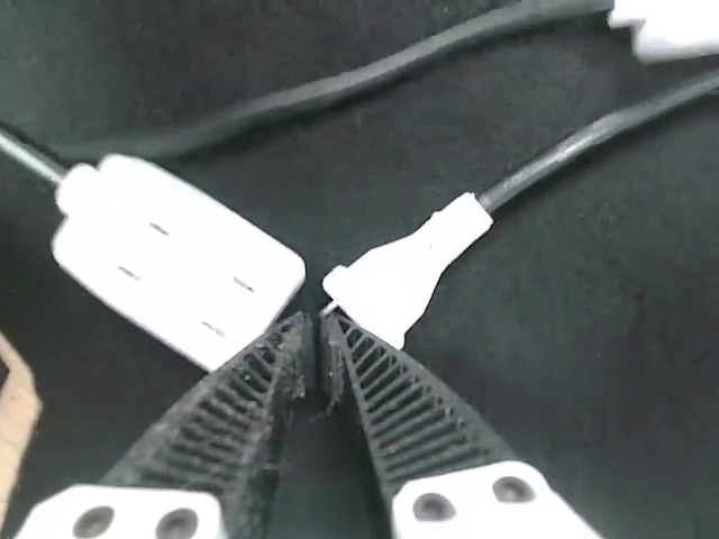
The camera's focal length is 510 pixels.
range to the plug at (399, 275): 5 inches.
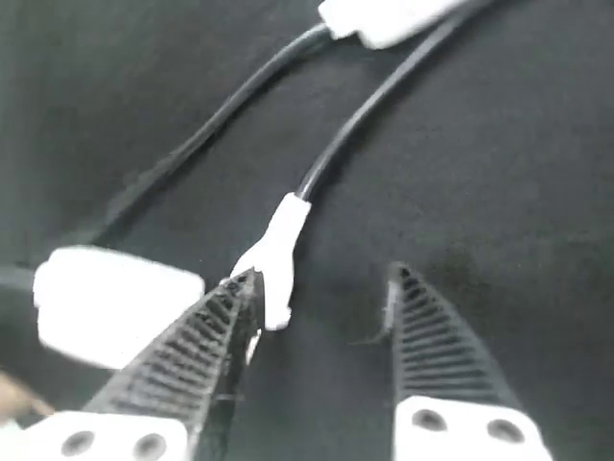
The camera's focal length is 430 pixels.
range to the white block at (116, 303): 6 inches.
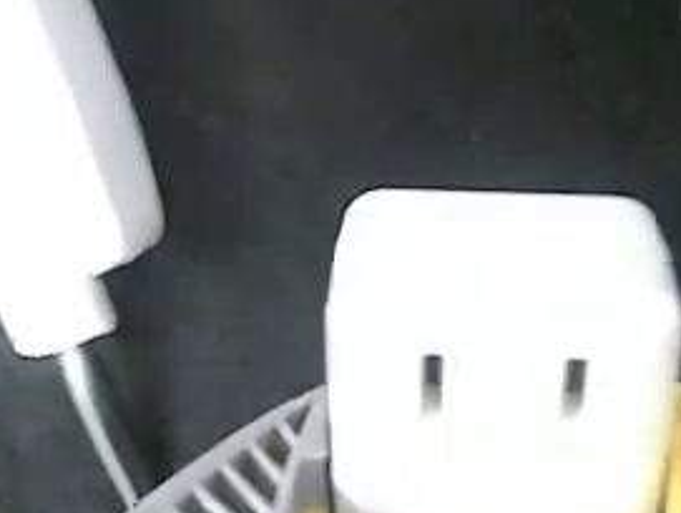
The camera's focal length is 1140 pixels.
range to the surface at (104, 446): 6 inches.
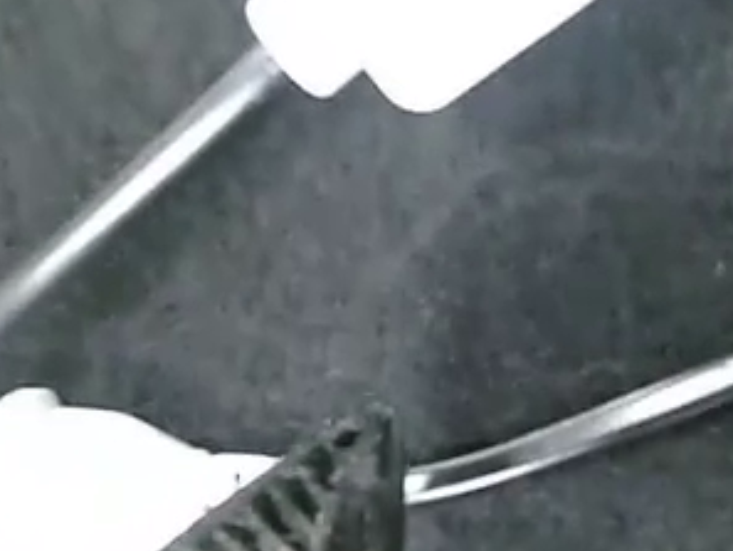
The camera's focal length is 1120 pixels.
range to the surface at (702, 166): 4 inches.
